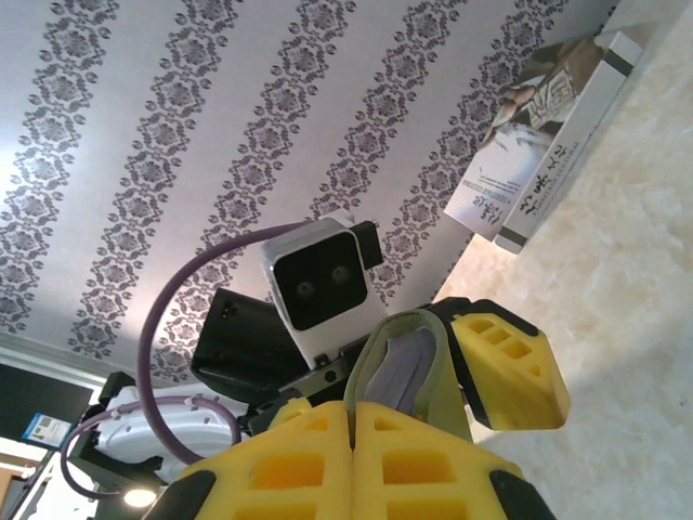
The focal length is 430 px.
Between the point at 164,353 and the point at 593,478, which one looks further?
the point at 164,353

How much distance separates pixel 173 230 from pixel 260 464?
2.115ft

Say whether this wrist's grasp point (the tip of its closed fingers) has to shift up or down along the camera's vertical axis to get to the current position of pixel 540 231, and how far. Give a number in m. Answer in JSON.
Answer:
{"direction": "up", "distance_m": 0.076}

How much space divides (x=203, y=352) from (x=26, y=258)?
55.6 cm

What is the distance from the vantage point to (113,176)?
615 mm

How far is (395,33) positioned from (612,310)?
457 millimetres

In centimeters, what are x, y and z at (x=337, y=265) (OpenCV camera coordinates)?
(-0.4, 0.1, 19.8)

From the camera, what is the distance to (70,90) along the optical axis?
0.569m

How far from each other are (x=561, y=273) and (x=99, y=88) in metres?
0.632

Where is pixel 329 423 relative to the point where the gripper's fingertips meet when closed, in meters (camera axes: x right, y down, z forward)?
(-0.004, -0.005, -0.013)

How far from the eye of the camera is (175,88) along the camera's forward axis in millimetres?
584

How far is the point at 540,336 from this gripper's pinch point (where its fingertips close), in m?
0.120

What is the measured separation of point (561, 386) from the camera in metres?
0.164

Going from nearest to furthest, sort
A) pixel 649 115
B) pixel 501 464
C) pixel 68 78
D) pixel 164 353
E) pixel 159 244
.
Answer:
pixel 501 464, pixel 649 115, pixel 68 78, pixel 159 244, pixel 164 353

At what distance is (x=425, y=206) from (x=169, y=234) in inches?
16.02

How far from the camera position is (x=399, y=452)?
7.1 centimetres

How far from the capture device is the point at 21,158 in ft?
1.942

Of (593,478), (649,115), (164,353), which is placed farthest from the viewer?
(164,353)

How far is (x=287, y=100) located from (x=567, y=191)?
0.393m

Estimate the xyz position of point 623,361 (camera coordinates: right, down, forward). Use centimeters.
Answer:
(23.7, 8.3, 36.1)

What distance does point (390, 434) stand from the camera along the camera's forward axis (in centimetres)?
7.4

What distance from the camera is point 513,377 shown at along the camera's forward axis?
0.169m

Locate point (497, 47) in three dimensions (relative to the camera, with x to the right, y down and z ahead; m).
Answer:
(0.222, -0.319, 0.620)

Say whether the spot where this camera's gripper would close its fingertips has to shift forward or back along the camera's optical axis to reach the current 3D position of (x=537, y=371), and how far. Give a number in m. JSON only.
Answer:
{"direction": "forward", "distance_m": 0.073}

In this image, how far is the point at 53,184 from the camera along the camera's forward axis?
60.9 cm

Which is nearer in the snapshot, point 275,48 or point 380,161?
point 275,48

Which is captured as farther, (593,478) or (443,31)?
(443,31)
